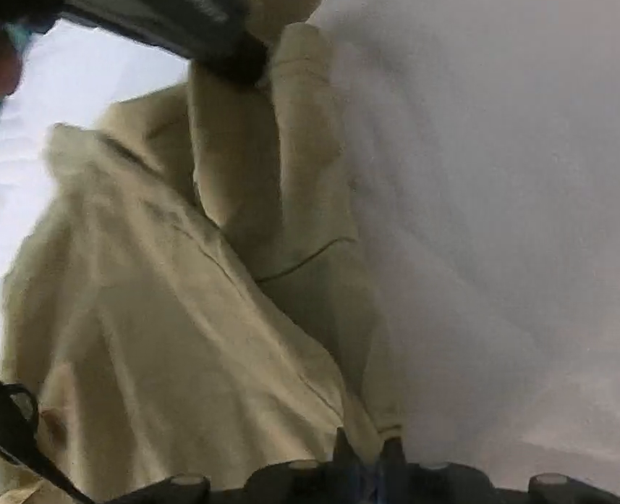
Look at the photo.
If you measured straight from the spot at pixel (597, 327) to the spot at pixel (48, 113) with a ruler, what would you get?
0.443 m
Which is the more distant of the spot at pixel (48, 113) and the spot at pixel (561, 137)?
the spot at pixel (48, 113)
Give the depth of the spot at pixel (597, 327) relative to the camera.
0.157 m
